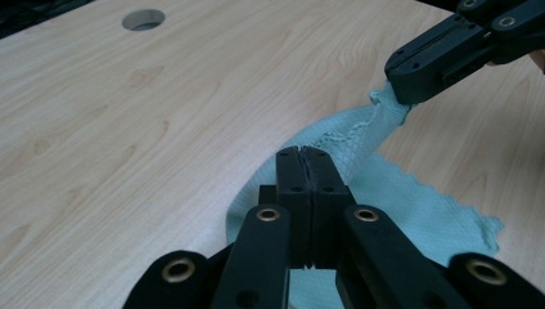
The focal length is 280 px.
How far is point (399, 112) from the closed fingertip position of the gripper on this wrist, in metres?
0.060

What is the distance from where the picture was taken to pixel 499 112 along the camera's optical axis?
0.247 metres

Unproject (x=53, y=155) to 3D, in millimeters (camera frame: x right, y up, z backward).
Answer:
(-172, 0, -217)

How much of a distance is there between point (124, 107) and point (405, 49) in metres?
0.227

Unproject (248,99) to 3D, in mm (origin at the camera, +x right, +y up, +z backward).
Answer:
(-22, 50, -254)

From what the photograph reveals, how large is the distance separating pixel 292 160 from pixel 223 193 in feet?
0.381

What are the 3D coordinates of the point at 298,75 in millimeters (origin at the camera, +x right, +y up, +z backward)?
(26, 78, -275)

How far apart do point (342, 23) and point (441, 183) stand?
0.728 ft

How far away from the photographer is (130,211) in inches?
7.48

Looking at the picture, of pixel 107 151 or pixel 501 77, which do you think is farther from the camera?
pixel 501 77

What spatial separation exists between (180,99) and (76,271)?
0.499 ft

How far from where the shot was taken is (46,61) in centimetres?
28.5

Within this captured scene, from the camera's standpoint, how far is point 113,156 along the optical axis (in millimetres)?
217

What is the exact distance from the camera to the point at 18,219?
186mm

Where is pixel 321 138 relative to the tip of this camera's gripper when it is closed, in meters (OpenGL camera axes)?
(0.012, 0.015, -0.008)

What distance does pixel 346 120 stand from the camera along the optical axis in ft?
0.424

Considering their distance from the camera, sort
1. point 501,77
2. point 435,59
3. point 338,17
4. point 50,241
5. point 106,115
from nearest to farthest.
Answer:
point 435,59 < point 50,241 < point 106,115 < point 501,77 < point 338,17

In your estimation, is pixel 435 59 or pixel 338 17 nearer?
pixel 435 59

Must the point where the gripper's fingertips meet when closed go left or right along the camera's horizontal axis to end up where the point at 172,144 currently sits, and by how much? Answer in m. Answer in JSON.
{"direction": "left", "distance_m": 0.090}

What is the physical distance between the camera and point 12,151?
21.8cm

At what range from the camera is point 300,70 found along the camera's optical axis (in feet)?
0.917

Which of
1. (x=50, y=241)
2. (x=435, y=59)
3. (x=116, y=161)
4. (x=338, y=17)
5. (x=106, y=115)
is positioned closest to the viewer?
(x=435, y=59)

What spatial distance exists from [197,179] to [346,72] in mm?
179

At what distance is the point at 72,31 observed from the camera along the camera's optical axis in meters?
0.317

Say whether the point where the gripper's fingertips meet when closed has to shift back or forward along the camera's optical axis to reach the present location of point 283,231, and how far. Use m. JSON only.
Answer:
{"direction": "back", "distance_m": 0.050}

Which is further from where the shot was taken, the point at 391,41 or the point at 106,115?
the point at 391,41
